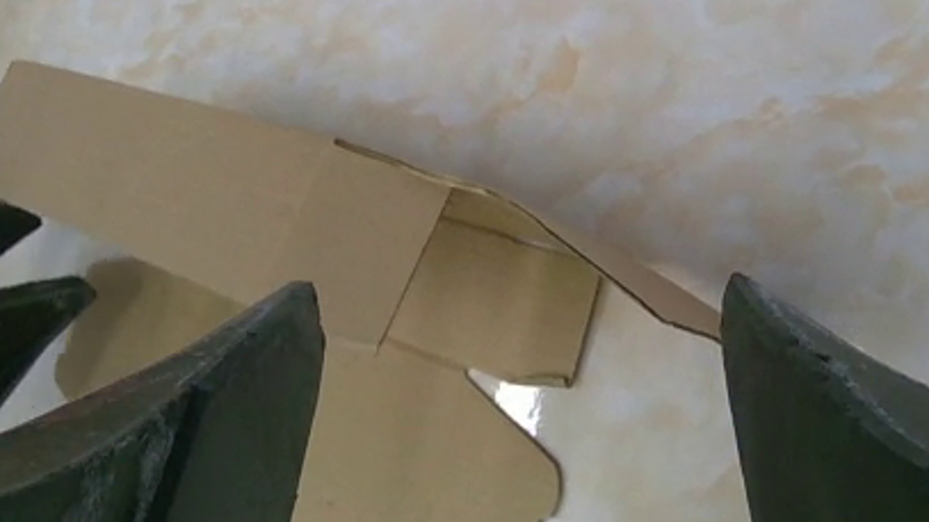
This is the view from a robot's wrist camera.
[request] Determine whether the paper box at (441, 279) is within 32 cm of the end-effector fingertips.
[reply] Yes.
